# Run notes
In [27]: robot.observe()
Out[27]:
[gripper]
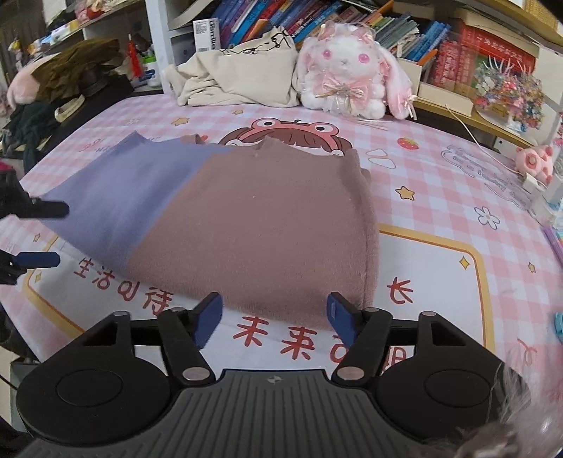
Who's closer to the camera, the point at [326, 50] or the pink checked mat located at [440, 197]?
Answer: the pink checked mat located at [440, 197]
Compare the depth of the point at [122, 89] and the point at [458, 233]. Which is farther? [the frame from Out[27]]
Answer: the point at [122, 89]
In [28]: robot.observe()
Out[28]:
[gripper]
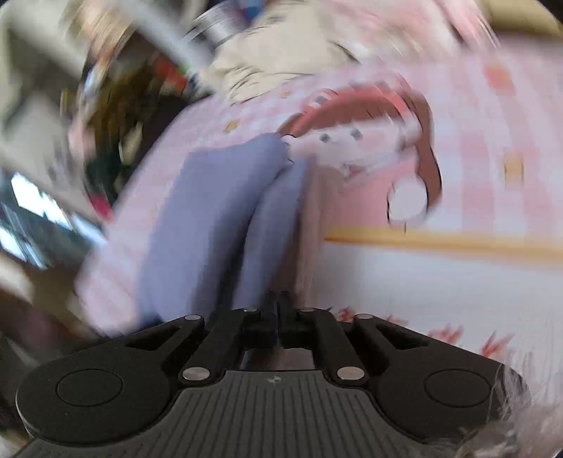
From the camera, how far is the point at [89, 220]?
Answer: 228.2cm
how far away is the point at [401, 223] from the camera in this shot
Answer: 18.6cm
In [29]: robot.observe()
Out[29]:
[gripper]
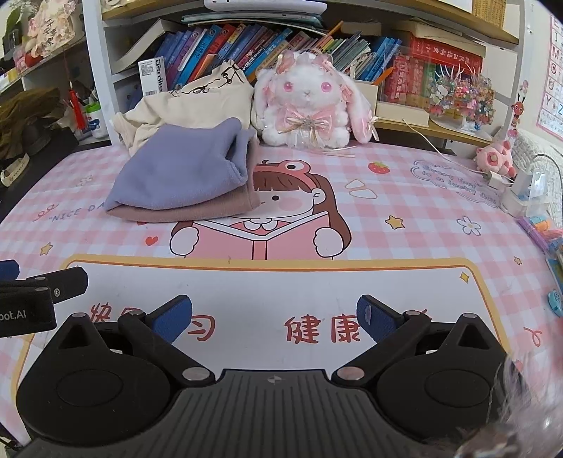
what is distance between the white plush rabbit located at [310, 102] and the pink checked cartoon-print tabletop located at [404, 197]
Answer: 21.3cm
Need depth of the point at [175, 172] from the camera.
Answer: 31.7cm
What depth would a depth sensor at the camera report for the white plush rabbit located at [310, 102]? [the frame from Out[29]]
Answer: 38.9cm
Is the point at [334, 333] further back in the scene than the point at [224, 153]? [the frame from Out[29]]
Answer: no
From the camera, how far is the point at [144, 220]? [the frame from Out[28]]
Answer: 50.8cm
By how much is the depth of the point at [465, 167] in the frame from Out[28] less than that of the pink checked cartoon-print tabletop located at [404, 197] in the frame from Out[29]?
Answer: 17.3cm
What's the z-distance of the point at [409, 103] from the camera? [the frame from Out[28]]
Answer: 23.8cm
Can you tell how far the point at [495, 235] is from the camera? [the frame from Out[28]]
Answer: 13.3cm
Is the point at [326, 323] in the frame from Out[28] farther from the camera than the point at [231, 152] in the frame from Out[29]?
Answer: no
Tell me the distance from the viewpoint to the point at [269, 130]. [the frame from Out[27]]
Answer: 39.7cm
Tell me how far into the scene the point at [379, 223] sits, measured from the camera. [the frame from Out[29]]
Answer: 30.3cm
